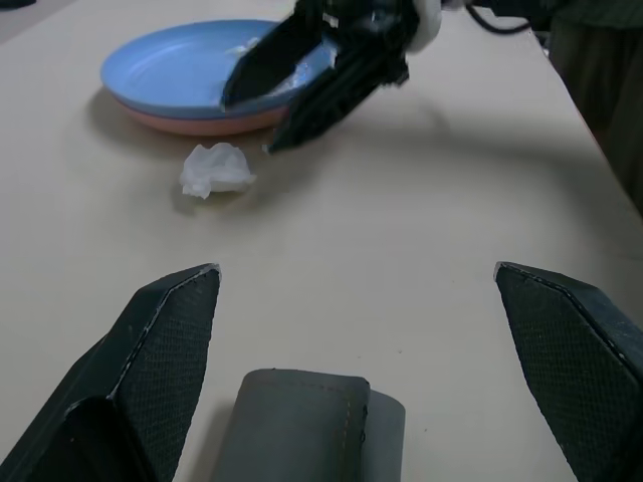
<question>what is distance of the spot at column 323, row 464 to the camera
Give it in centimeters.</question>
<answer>12.7 cm from the camera.</answer>
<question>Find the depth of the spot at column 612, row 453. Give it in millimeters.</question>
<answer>About 61 mm from the camera.</answer>
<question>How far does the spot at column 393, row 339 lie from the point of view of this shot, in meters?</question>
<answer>0.196 m or so.</answer>
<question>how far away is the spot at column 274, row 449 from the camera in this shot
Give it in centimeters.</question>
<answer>I'd say 13.3 cm.</answer>
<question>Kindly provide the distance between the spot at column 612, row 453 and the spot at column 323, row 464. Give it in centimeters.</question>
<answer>Best guess: 8.8 cm.</answer>
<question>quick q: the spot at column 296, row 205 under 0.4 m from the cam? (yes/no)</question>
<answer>Yes</answer>
